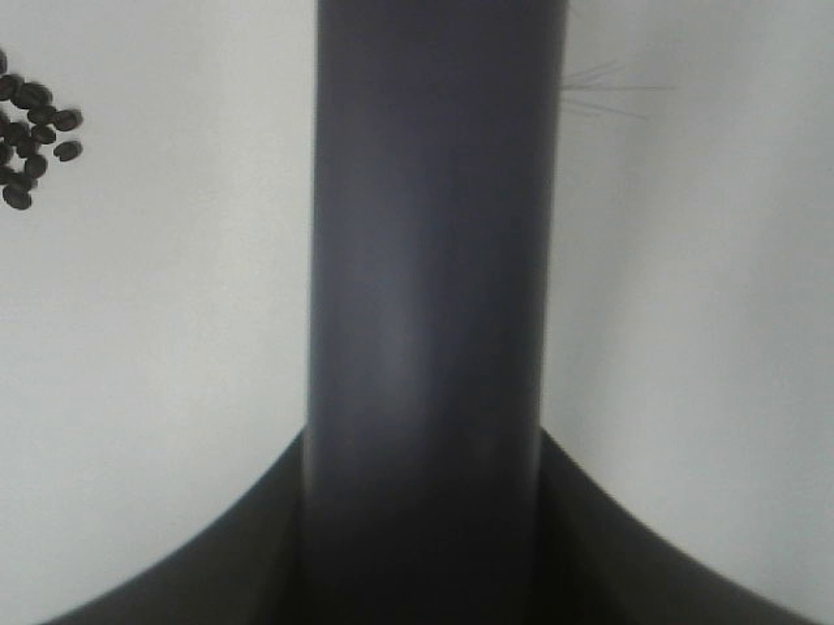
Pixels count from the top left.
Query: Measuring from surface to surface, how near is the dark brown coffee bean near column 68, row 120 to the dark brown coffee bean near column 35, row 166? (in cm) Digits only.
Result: 1.3
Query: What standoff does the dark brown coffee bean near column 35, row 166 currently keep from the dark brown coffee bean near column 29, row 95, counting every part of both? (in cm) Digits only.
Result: 1.8
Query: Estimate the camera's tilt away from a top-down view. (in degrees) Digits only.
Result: 16
